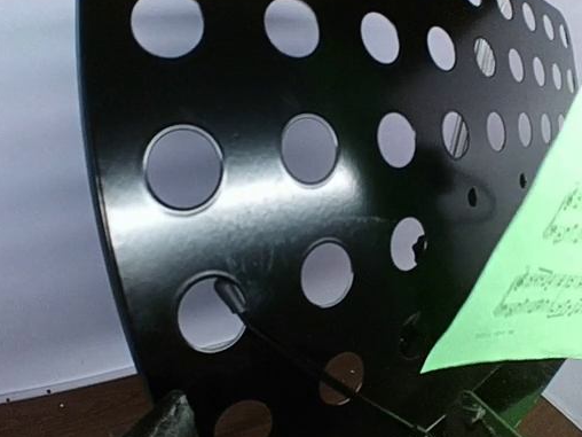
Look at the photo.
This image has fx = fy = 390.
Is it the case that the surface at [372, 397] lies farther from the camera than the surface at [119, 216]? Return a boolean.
true
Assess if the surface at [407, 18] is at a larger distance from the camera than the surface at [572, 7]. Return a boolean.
false
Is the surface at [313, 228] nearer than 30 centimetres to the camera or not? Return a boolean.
true
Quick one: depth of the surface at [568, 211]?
Relative to the camera, the surface at [568, 211] sits at a depth of 12.2 centimetres.
